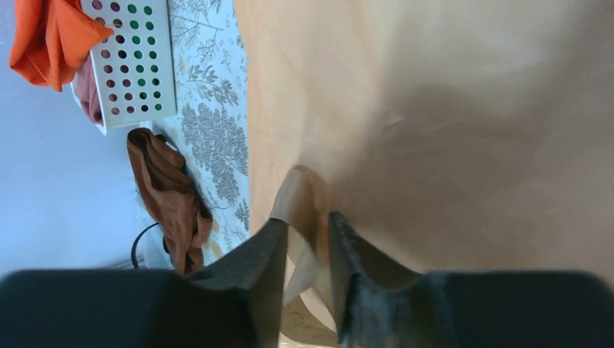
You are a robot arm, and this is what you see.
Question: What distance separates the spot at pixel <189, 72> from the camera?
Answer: About 13.5 in.

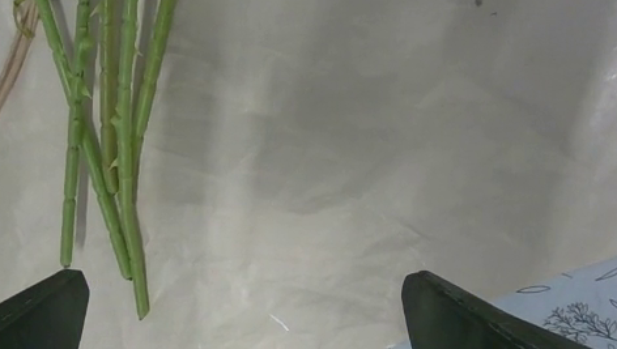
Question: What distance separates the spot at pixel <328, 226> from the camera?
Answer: About 8.6 in.

